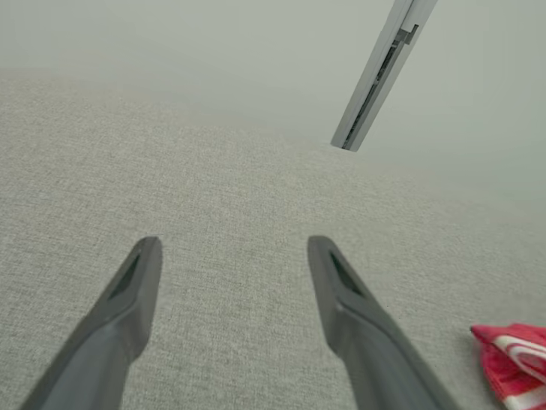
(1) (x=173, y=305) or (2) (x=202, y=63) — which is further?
(2) (x=202, y=63)

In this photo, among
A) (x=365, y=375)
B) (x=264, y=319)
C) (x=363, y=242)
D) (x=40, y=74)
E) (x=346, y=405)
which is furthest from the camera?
(x=40, y=74)

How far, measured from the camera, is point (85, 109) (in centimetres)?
34.8

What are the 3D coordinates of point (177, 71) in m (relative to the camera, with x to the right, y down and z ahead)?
(-0.194, -0.270, 0.741)

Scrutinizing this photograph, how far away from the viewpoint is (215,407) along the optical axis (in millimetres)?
156

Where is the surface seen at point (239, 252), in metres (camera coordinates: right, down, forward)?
(-0.022, 0.031, 0.236)

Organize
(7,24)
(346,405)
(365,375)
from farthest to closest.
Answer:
(7,24)
(346,405)
(365,375)

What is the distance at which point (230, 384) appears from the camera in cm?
16.6

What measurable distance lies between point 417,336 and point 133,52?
28.43 inches

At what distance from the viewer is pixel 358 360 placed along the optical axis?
7.3 centimetres

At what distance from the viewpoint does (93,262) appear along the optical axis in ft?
0.635

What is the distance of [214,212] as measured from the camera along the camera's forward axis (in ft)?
0.864

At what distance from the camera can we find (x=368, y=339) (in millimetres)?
72

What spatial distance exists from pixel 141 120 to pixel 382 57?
1.815 ft

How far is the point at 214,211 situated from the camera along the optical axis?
0.263 meters

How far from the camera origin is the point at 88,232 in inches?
8.30

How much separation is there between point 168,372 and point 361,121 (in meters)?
0.748

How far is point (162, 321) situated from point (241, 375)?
0.155 ft

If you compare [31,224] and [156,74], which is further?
[156,74]

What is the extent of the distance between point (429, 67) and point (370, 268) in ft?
2.059

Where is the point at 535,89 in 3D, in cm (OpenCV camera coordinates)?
(52.7, -23.2, 77.7)

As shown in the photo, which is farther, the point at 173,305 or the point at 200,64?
the point at 200,64

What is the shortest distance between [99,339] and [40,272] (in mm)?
143
